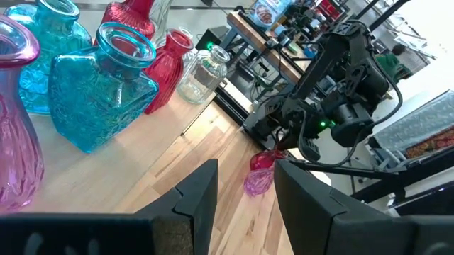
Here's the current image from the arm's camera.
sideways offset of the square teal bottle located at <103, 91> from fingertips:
Left by 0.114 metres
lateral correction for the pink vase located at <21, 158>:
Left
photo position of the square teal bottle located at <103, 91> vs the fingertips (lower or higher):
Higher
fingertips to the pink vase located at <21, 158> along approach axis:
0.035 metres
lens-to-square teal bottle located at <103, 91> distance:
0.190 metres
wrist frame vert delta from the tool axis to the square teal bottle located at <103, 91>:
Up by 0.020 metres
